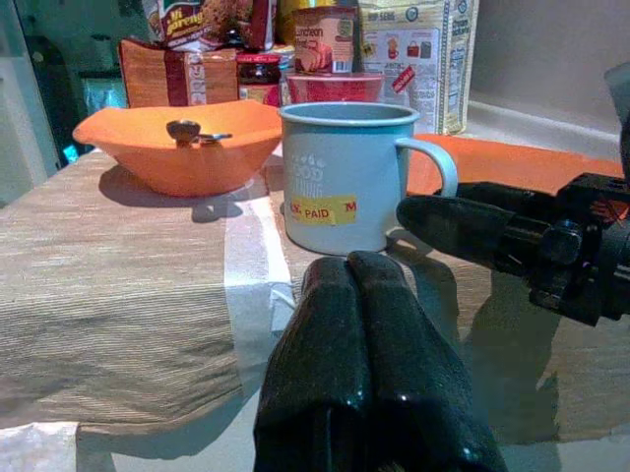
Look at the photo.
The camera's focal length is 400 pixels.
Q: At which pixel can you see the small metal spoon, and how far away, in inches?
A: (192, 131), 10.6in
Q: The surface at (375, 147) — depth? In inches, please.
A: 8.3in.
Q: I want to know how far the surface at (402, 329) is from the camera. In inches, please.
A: 2.6in.
